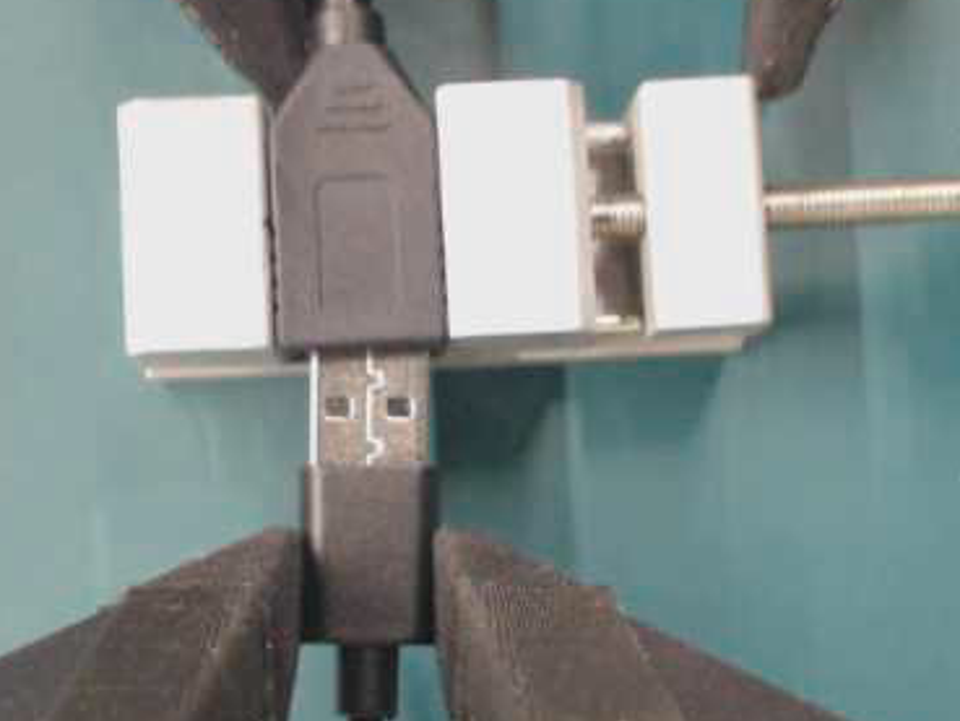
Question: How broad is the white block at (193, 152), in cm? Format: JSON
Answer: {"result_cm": 1.4}

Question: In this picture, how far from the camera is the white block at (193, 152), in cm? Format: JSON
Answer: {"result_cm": 15.5}

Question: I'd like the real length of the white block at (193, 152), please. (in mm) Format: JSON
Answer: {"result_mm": 24}

